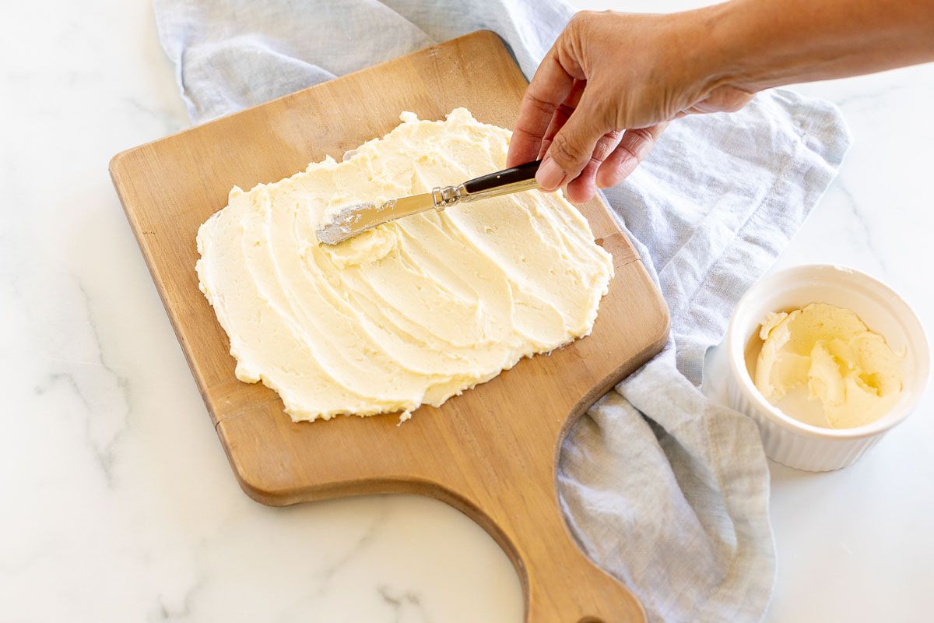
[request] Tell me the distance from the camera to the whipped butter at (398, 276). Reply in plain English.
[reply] The depth is 62.6 cm.
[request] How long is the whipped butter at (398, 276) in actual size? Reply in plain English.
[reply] About 18.5 cm, I think.
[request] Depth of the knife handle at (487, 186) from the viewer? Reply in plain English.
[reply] I'd say 62.4 cm.
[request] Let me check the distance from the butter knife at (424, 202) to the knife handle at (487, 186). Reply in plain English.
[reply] Close to 3.1 cm.
